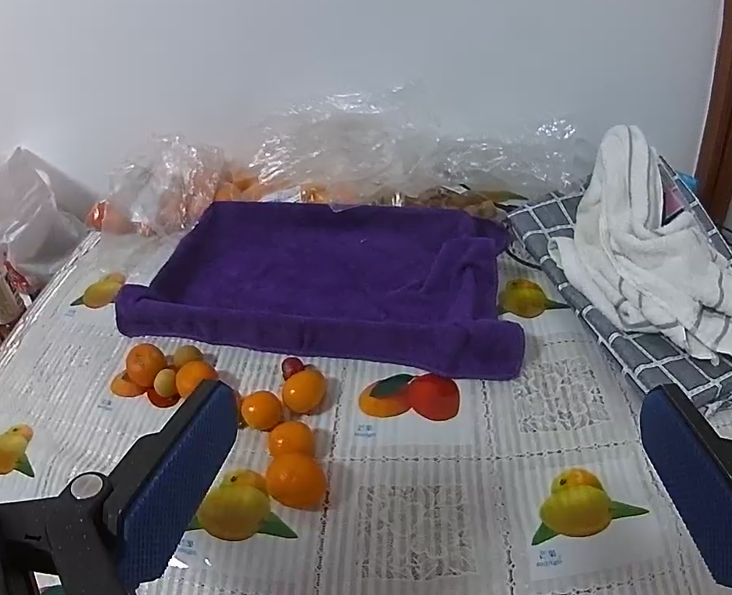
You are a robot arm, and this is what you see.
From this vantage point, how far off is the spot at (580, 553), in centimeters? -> 26.9 cm
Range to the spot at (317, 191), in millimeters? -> 610 mm
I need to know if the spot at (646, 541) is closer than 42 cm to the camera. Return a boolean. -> True
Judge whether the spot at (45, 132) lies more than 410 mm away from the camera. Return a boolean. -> True
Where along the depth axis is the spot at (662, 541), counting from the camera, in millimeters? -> 261 mm
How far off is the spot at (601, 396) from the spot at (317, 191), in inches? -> 16.5 in
